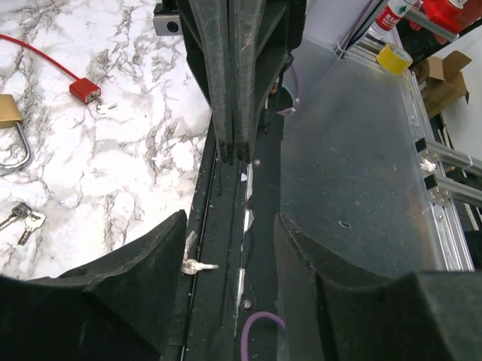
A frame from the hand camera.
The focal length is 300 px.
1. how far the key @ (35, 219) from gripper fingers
approximately 327mm
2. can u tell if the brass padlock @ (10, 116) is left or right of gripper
left
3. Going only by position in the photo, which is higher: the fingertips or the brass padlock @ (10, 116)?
the brass padlock @ (10, 116)
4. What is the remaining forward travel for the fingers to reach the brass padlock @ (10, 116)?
approximately 240mm
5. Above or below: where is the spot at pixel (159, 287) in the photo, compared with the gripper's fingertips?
below
